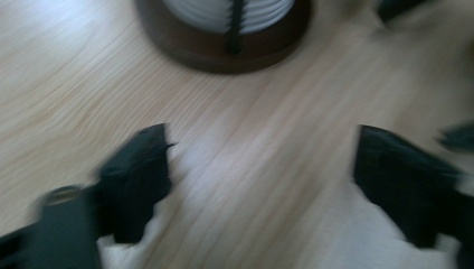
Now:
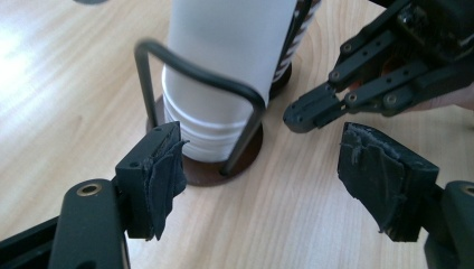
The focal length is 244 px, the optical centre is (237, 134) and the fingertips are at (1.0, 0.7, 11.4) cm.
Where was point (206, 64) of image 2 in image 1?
out of view
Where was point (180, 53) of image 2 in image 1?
out of view
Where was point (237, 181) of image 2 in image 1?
[254, 76]
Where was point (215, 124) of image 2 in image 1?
out of view
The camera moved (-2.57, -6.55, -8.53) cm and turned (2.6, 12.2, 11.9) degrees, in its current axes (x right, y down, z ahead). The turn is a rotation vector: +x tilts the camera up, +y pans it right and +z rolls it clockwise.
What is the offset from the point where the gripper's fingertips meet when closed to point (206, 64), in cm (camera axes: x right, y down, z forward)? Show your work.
Same point in image 1: out of view, so can't triangulate
Estimated depth ~ 12.1 cm
Right of the camera = (x - centre x) * depth / focal length = (206 - 237) * 12.1 / 244 = -1.5 cm
Down from the camera = (y - centre y) * depth / focal length = (64 - 134) * 12.1 / 244 = -3.5 cm
From the fingertips = (right, down, depth) - fingertips = (-1.5, -3.5, 12.1) - (1.0, 0.7, 11.4) = (-2.5, -4.2, 0.7) cm
Would closing now pinch that exact spot? no
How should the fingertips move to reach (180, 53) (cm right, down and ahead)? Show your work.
Same point in image 1: out of view, so can't triangulate
Estimated depth ~ 12.5 cm
Right of the camera = (x - centre x) * depth / focal length = (180 - 237) * 12.5 / 244 = -2.9 cm
Down from the camera = (y - centre y) * depth / focal length = (53 - 134) * 12.5 / 244 = -4.1 cm
From the fingertips = (right, down, depth) - fingertips = (-2.9, -4.1, 12.5) - (1.0, 0.7, 11.4) = (-3.9, -4.8, 1.1) cm
Would closing now pinch that exact spot? no
